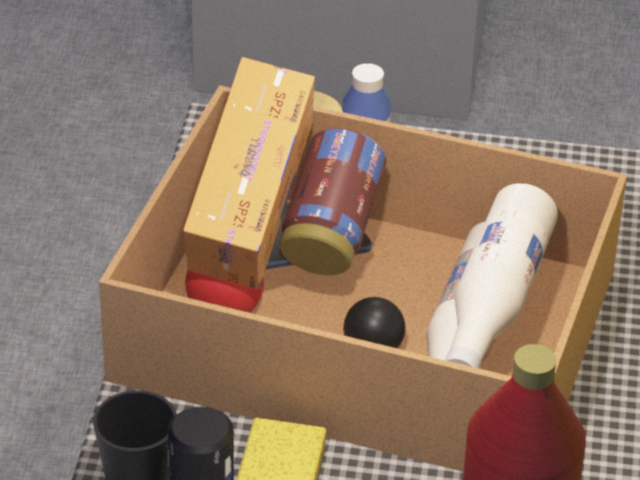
Please tell me the depth of the bottle at (501, 270) as seen from the camera. [feet]
Answer: roughly 6.5 feet
I'd like the distance from the camera to the jar at (332, 201). [feet]
Answer: roughly 6.6 feet
Find the distance between the surface at (116, 177) and the camera. [feet]
Answer: roughly 10.8 feet
Where along the depth axis is the box at (249, 173), counting from the camera, in feet?
Answer: roughly 6.4 feet
